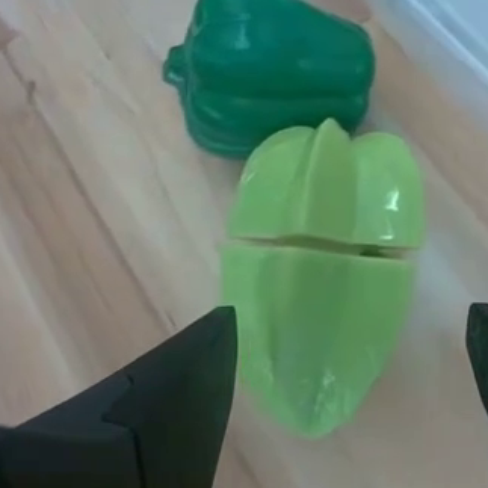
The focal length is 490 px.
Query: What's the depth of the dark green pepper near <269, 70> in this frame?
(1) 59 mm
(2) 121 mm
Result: 2
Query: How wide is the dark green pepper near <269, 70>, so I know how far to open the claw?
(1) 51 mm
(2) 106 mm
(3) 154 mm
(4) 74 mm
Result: 1
